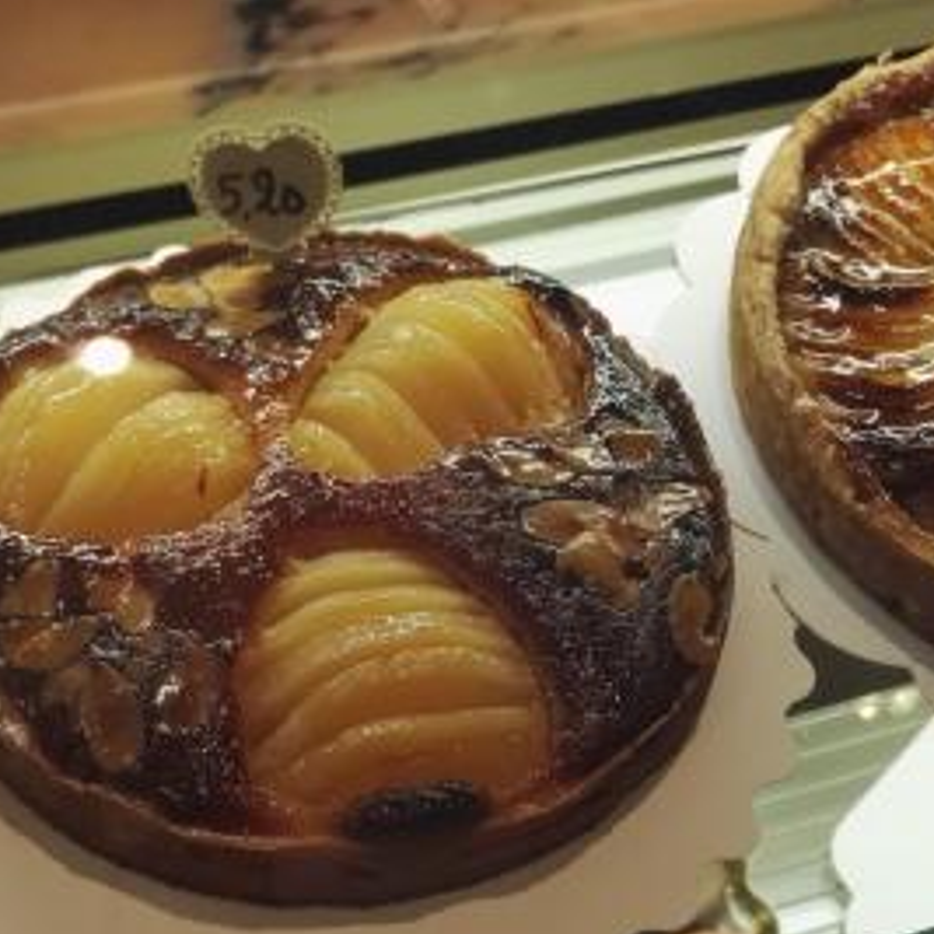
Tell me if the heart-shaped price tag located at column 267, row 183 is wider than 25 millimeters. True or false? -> True
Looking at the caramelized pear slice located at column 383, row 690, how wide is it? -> Best guess: 67 millimeters.
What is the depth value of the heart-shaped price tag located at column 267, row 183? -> The camera is 791 millimeters from the heart-shaped price tag located at column 267, row 183.
